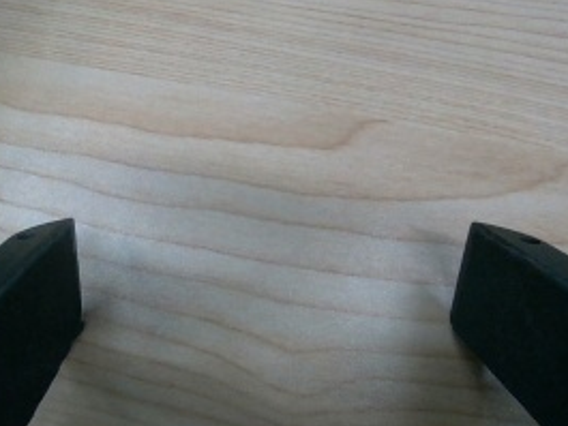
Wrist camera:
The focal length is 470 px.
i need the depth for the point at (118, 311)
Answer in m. 0.097
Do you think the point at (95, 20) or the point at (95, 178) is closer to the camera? point at (95, 178)
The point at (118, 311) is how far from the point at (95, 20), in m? 0.095
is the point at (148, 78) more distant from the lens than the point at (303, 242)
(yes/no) yes
